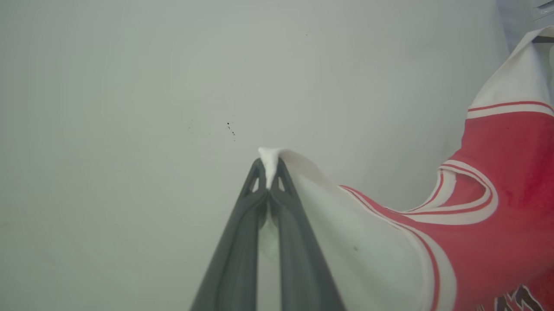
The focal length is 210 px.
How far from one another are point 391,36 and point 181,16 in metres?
0.574

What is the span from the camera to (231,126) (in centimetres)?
54.0

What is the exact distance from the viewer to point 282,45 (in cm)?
55.8

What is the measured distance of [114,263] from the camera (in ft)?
1.559

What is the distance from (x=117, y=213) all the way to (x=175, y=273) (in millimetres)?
202

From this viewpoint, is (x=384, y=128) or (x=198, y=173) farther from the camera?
(x=384, y=128)

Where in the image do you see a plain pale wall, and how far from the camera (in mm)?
[172,86], 513 mm

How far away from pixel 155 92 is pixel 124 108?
0.261 ft

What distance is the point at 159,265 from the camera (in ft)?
1.636

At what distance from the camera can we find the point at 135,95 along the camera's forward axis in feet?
1.622

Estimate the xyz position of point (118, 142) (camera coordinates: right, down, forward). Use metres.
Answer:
(-0.374, -0.013, 0.486)

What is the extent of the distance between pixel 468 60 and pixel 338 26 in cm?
46.0

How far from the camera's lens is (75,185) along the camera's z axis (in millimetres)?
460

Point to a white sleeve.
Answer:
[355, 242]

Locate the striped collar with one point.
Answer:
(467,202)

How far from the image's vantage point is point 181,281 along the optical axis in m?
0.511

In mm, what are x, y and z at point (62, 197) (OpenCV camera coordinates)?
(-487, 112, 453)

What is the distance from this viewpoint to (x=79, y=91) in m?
0.458

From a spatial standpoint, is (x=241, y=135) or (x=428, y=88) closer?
(x=241, y=135)

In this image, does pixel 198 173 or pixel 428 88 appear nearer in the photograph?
pixel 198 173
